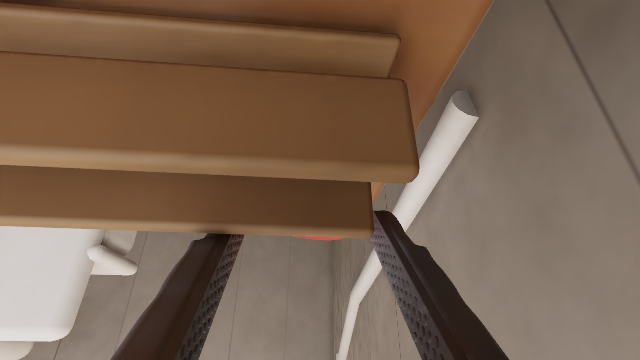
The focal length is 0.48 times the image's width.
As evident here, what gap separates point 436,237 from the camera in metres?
0.543

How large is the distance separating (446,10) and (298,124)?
6.4cm

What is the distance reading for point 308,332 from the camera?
1799mm

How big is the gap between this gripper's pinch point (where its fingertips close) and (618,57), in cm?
27.5

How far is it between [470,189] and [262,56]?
410 mm

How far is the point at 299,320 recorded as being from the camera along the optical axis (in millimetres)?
1824

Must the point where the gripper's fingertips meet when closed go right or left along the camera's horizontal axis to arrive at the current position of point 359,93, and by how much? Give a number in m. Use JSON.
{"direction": "right", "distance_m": 0.017}

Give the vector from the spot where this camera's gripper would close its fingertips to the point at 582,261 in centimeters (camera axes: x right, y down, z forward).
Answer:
(22.8, 4.6, 9.9)

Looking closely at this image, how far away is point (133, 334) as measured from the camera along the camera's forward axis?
0.078 metres

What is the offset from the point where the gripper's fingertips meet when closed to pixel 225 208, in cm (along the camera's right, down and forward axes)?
(-3.2, -1.1, -4.0)

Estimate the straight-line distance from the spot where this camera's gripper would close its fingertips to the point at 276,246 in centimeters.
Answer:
190.8

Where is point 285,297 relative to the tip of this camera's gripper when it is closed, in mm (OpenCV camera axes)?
(-201, 681, 1709)

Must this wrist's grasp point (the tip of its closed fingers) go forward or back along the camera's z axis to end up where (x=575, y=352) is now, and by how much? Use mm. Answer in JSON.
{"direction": "forward", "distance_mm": 101}

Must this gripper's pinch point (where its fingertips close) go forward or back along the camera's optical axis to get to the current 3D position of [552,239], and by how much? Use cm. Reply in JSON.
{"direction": "forward", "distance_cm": 13.1}

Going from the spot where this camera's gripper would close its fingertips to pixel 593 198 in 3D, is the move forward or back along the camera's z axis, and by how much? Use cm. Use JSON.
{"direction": "forward", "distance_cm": 9.1}

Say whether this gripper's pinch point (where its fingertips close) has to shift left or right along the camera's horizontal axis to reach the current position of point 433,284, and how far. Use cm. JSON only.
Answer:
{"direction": "right", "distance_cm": 4.4}

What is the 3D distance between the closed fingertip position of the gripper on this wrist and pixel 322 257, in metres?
1.897

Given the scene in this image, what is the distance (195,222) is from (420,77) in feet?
0.352

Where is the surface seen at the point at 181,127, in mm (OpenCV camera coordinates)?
(-36, -14, 81)

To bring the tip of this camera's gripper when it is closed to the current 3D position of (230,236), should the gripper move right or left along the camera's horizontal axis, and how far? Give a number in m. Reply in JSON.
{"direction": "left", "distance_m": 0.031}
